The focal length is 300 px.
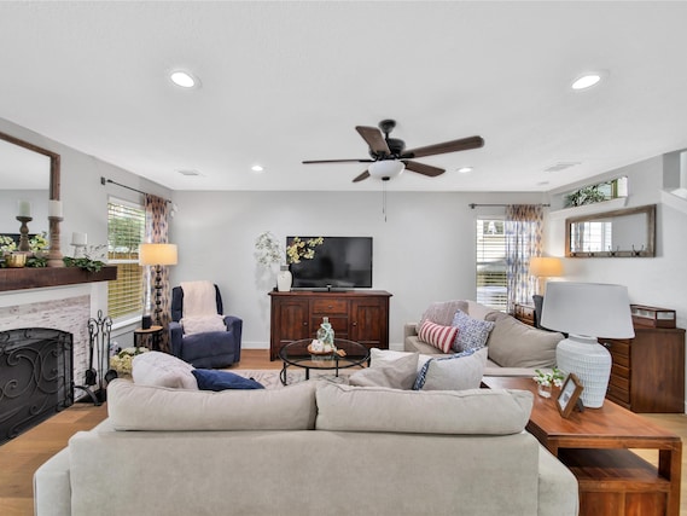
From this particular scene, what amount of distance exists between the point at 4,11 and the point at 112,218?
2754 mm

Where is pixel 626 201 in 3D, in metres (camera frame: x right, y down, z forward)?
(3.22, -0.65, 3.60)

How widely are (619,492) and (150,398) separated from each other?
2.15m

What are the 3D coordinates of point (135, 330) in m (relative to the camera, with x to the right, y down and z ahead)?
(-2.72, 0.95, 3.76)

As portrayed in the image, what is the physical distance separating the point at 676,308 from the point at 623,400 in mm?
1042

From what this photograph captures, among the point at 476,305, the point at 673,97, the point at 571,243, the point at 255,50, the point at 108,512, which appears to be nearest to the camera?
the point at 108,512

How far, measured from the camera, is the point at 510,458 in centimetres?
122

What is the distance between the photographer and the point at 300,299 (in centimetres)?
427

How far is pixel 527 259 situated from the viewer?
4.81m

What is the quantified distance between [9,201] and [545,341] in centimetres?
441

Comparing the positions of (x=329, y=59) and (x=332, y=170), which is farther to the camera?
(x=332, y=170)

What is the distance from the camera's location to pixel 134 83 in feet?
5.82

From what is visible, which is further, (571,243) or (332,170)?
(571,243)

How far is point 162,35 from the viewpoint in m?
1.39

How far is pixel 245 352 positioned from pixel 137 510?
348 centimetres

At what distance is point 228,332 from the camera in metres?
3.84

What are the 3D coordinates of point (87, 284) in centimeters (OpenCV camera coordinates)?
(-263, 27, 293)

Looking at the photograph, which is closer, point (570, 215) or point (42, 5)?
point (42, 5)

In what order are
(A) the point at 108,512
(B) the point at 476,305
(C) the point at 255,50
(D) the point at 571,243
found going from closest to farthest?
1. (A) the point at 108,512
2. (C) the point at 255,50
3. (B) the point at 476,305
4. (D) the point at 571,243

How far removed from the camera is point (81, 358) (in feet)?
9.42

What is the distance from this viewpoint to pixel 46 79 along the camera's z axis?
172cm

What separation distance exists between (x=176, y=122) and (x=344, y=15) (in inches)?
65.6

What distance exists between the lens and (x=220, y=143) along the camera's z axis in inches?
108
